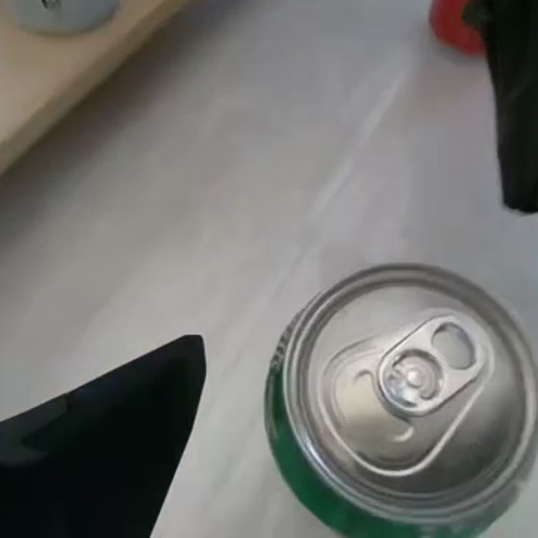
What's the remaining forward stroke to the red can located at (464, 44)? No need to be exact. 0.25 m
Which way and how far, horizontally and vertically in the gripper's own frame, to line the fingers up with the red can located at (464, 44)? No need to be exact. 0.08 m to the right; 0.09 m up
